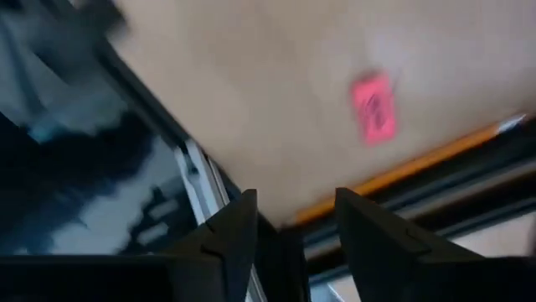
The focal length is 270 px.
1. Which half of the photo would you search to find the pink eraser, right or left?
right
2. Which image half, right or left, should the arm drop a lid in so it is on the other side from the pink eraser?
left
